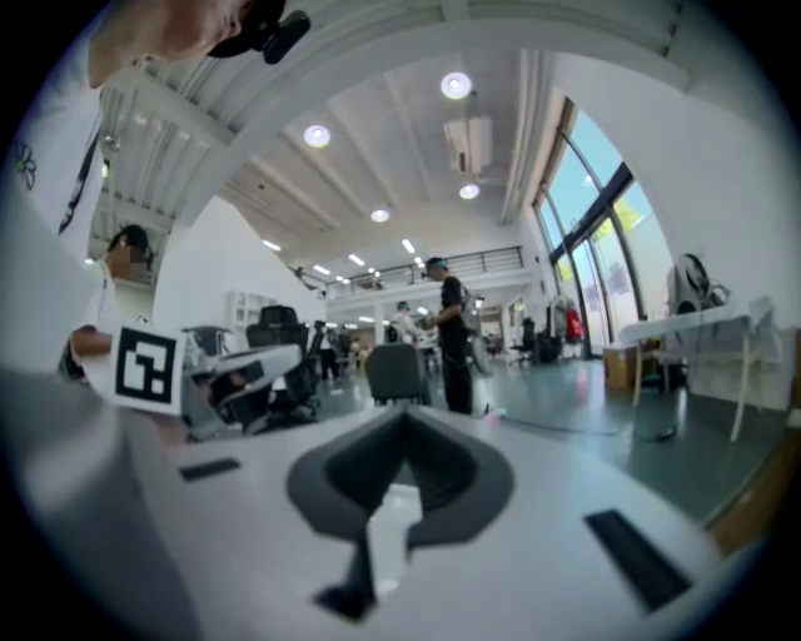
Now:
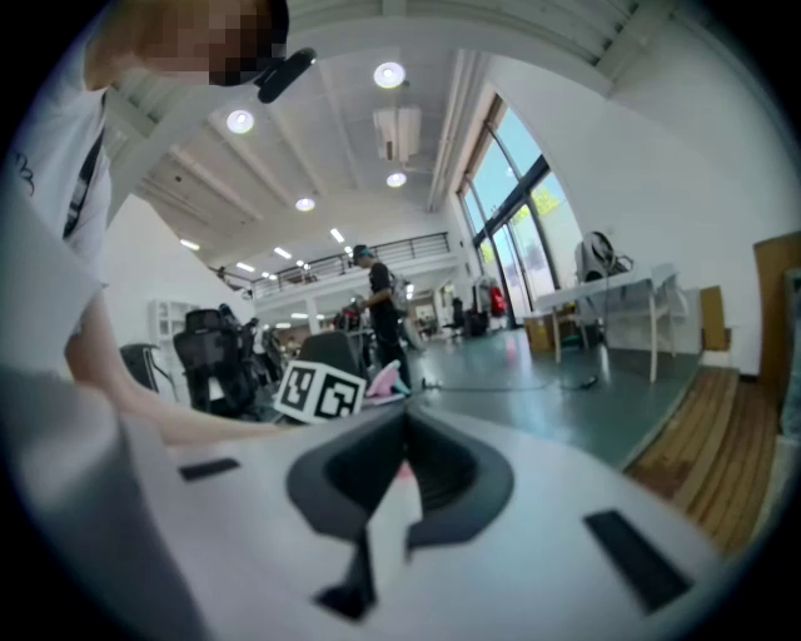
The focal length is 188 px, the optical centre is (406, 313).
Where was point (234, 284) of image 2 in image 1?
[310, 284]
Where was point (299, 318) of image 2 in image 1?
[366, 321]
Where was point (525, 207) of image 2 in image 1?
[607, 221]
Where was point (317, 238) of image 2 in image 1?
[390, 248]
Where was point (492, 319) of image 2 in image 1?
[565, 346]
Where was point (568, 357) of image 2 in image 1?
[647, 400]
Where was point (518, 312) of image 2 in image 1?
[596, 341]
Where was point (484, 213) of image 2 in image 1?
[563, 227]
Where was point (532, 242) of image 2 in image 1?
[616, 261]
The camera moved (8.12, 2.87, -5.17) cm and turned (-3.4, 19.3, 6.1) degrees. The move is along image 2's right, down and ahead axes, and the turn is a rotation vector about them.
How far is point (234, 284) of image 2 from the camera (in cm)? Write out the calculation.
Same point in image 1: (310, 284)
Lens distortion: too large to triangulate
Estimated depth ~ 550.0 cm
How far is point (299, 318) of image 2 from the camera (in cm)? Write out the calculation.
Same point in image 1: (366, 321)
Lens distortion: too large to triangulate
Estimated depth ~ 657.0 cm
